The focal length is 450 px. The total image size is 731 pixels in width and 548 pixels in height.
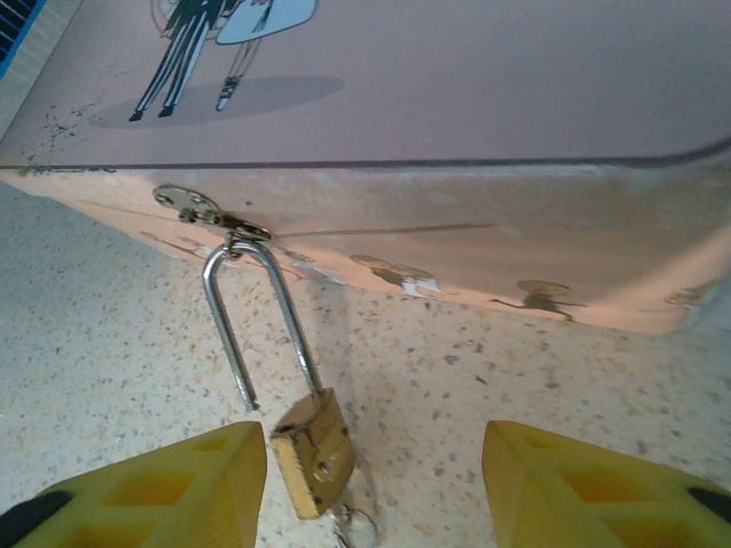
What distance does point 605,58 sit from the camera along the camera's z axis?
64 mm

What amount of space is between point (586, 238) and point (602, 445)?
7.1 centimetres

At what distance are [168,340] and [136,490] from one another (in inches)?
6.22

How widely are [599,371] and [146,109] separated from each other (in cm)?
15.0

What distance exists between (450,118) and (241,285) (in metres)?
0.154

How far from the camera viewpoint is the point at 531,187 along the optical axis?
6.8cm

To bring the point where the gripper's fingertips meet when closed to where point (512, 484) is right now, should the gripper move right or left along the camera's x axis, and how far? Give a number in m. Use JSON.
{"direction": "right", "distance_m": 0.023}

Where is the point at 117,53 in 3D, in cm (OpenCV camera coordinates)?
(-8.7, -7.9, 15.5)

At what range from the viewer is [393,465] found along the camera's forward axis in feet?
0.472

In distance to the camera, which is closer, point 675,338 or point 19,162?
point 675,338

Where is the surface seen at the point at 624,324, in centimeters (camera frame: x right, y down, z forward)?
(7.0, 1.3, 12.1)

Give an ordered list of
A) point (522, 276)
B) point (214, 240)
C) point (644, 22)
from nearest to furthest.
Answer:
1. point (644, 22)
2. point (522, 276)
3. point (214, 240)

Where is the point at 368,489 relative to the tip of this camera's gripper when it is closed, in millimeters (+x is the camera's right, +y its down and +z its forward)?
(-1, 34, 52)

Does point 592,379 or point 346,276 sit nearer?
point 592,379

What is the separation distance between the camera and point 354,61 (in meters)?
0.091

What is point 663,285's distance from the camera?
88mm

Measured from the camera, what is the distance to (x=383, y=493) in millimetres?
142

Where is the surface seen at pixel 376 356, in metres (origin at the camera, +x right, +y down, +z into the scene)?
(0.003, 0.028, 0.161)

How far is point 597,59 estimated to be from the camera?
2.55 inches

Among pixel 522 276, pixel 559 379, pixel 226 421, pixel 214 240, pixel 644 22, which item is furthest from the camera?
pixel 226 421

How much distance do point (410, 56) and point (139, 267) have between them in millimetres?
220

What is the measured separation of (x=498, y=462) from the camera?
83mm

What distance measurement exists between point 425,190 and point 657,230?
0.037m

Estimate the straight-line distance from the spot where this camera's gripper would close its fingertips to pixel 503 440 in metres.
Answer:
0.027

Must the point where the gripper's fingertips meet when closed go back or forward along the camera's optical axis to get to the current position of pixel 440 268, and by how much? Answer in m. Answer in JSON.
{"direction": "forward", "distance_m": 0.027}

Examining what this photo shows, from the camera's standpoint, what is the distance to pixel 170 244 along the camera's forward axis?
0.631 feet

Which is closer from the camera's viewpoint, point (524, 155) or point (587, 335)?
point (524, 155)
